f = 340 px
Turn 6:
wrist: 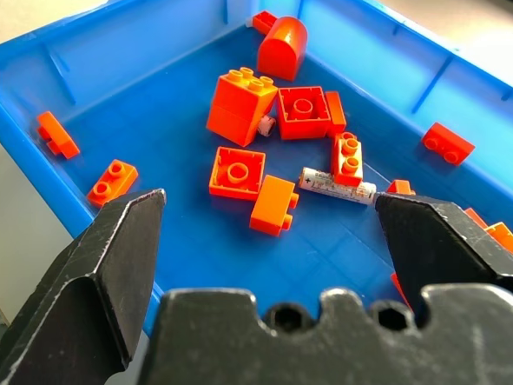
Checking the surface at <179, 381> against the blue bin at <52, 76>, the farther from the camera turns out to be the blue bin at <52, 76>.
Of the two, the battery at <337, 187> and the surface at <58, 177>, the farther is the battery at <337, 187>.
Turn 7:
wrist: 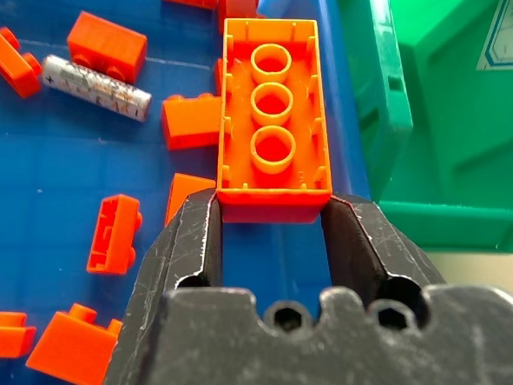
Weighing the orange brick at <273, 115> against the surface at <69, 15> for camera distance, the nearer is the orange brick at <273, 115>.
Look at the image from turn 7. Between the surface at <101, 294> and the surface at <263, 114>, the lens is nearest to the surface at <263, 114>.
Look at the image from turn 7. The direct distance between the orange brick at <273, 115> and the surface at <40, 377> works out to 12.8 centimetres.
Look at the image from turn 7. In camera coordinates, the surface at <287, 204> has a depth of 9.1 centimetres.
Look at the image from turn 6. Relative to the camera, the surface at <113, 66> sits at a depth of 22.9 centimetres.
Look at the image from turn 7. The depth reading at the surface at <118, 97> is 16.6 centimetres.
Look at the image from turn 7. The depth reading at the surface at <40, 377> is 12.5 centimetres.
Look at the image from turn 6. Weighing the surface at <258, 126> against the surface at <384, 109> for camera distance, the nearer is the surface at <258, 126>.
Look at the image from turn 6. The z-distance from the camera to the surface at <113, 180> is 20.0 centimetres.
